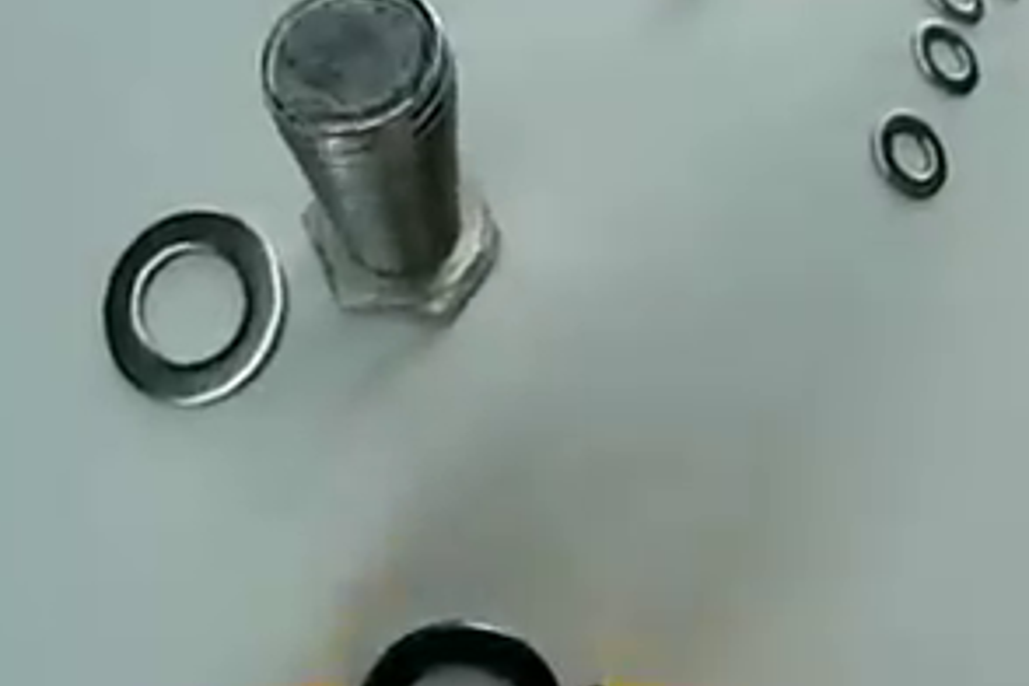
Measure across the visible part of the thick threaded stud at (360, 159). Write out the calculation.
Real size ≈ 1.8 cm
Edges: (302, 174), (458, 134)
Apparent size = √((458 - 302)² + (174 - 134)²) = 161 px
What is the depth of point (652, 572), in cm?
12.7
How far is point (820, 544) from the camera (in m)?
0.127
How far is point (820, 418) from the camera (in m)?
0.129
